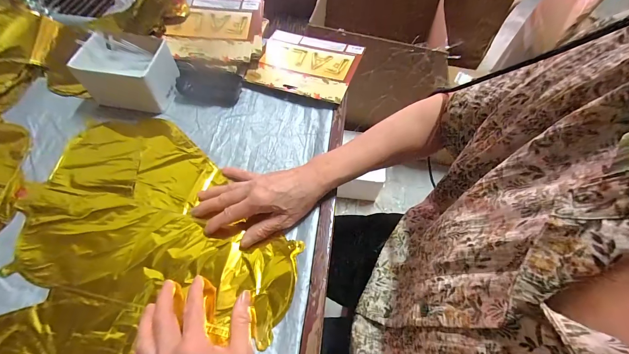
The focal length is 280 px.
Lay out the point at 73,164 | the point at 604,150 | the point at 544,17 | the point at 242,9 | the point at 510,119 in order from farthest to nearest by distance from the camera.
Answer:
the point at 544,17 > the point at 242,9 > the point at 73,164 > the point at 510,119 > the point at 604,150

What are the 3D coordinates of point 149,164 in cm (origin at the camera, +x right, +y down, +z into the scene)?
(-25.2, -2.0, 43.3)

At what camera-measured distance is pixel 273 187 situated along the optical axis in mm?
357

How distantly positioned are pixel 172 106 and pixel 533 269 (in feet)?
1.718

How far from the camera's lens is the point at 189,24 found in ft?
1.737

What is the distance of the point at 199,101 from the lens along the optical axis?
1.628 ft

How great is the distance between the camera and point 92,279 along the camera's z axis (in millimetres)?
349

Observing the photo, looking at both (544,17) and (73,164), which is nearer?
(73,164)

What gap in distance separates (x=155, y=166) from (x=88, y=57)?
20.6 centimetres

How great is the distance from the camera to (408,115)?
15.72 inches

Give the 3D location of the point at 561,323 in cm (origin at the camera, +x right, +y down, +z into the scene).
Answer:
(13.8, 8.2, 15.8)

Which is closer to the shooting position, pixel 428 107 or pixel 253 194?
pixel 253 194

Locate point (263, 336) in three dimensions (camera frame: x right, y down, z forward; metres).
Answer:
(-0.058, 0.180, 0.319)

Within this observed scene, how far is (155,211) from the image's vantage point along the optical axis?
1.301ft

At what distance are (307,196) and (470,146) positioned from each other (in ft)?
0.674

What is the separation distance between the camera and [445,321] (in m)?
0.240

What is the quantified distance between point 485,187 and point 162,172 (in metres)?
0.425

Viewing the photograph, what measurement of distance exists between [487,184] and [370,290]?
0.213 meters

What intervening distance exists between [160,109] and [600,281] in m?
0.558

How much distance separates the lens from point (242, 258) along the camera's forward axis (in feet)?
1.201

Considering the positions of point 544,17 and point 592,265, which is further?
point 544,17

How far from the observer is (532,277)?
182 millimetres

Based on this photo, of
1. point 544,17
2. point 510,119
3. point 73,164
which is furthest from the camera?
point 544,17
